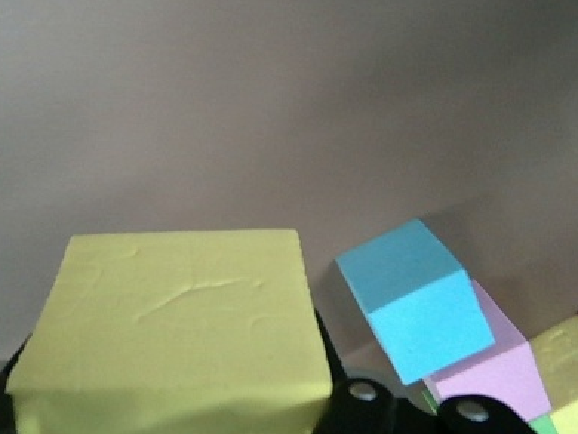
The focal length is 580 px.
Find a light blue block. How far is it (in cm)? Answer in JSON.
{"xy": [415, 296], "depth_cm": 31.2}
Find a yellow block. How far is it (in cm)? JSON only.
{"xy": [172, 365], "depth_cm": 11.6}
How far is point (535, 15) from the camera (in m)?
0.33
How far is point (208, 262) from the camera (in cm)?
14.9
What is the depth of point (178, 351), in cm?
12.0
